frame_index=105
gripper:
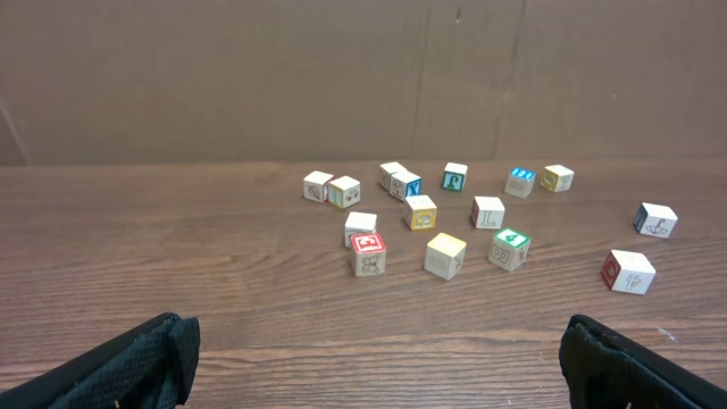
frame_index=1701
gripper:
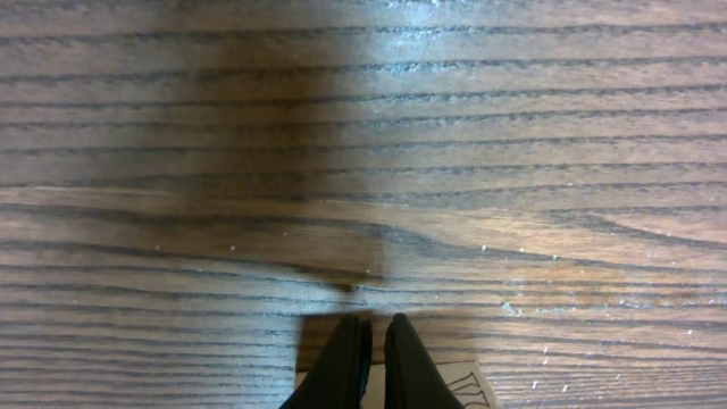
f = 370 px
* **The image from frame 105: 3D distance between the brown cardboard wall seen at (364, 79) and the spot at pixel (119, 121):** 392 mm.
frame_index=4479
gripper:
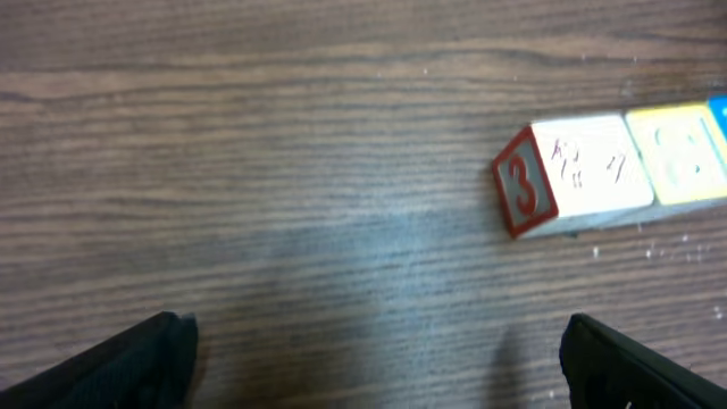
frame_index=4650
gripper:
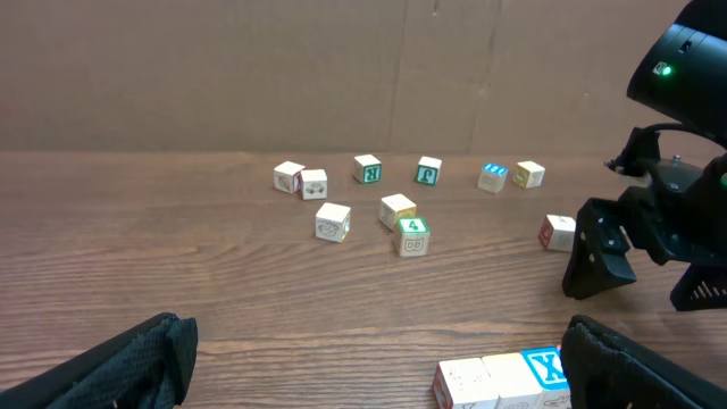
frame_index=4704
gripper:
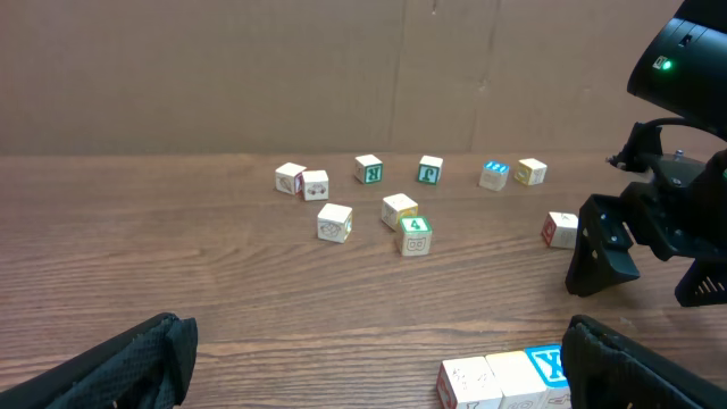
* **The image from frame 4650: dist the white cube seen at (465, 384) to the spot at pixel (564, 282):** 151 mm.
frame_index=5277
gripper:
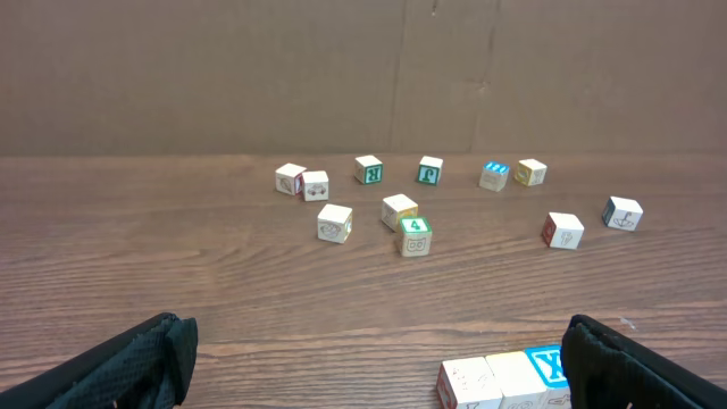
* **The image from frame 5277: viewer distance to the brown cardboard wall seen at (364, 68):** 571 mm.
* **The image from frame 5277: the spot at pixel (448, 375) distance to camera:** 240 mm.
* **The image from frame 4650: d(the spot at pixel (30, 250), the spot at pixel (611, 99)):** 854 mm.
